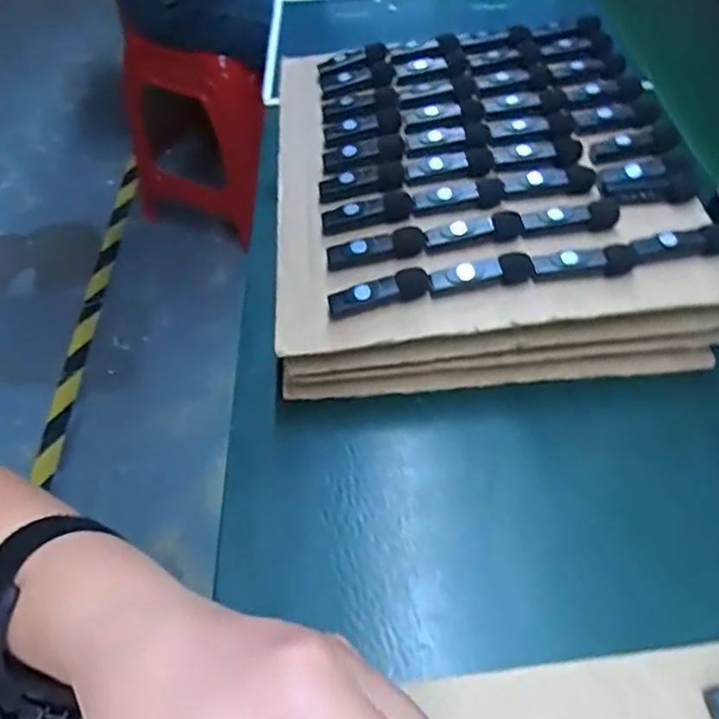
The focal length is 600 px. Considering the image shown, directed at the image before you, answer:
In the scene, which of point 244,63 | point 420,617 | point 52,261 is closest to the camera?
point 420,617

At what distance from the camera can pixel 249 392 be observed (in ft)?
1.352

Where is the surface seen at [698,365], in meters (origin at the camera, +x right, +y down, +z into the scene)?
(0.234, 0.004, 0.408)

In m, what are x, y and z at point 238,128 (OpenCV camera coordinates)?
(-0.264, -0.507, 1.310)

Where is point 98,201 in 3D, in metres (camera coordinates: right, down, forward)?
(-0.726, -0.441, 1.688)

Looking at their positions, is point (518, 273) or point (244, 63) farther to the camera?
point (244, 63)

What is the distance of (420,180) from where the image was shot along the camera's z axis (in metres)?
0.435

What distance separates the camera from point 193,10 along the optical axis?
1081 mm

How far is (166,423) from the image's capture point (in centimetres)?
128.0

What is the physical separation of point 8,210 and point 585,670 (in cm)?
181.4

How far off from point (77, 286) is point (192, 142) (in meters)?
0.516

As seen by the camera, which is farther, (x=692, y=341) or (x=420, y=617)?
(x=692, y=341)

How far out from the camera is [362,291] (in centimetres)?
37.4

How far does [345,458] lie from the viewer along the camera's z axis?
393 millimetres

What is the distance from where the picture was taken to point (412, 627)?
13.15 inches

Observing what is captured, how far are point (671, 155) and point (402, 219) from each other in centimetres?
20.5

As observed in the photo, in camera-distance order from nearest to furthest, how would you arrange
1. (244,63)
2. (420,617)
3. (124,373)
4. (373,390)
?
(420,617)
(373,390)
(244,63)
(124,373)

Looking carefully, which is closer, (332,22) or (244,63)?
(332,22)

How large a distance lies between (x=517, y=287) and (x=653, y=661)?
8.54 inches

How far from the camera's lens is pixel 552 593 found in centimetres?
34.8

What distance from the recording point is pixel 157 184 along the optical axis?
1.471 meters

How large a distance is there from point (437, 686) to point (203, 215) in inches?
53.21

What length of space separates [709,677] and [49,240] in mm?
1526
